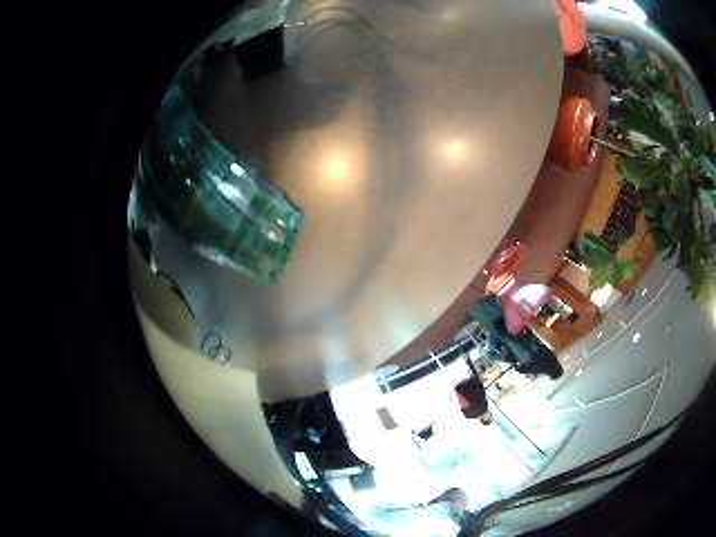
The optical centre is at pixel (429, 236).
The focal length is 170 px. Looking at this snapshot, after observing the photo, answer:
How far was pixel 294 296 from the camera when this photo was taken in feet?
0.27

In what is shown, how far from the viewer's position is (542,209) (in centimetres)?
187.5

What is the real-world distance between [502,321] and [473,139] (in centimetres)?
259.2

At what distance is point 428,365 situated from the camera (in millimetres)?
2585

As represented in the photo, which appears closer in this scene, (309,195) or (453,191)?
(309,195)

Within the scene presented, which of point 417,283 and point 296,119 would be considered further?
point 417,283

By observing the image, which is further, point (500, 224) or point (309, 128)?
point (500, 224)

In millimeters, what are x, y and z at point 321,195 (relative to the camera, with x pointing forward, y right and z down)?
(68, -50, -19)

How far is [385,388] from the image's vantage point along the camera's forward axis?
2.13 m

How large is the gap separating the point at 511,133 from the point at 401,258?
0.12 meters

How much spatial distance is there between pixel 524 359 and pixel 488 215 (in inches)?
93.51

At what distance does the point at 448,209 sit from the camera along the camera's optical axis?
11.3 centimetres

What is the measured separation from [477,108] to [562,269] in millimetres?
7036

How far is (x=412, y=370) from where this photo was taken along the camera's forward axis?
246.2cm

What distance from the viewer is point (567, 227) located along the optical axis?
2934mm

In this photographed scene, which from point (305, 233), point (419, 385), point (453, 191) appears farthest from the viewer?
point (419, 385)

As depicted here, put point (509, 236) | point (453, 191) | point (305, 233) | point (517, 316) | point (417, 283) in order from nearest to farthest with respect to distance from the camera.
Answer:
point (305, 233) < point (453, 191) < point (417, 283) < point (517, 316) < point (509, 236)

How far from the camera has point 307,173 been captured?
60 millimetres

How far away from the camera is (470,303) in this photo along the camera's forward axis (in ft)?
7.22

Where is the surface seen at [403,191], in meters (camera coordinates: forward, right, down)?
(0.090, -0.014, -0.025)

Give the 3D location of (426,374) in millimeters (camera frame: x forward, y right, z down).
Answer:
(2456, -68, 2460)

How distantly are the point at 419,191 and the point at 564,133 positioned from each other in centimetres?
146.1

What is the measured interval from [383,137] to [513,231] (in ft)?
6.18
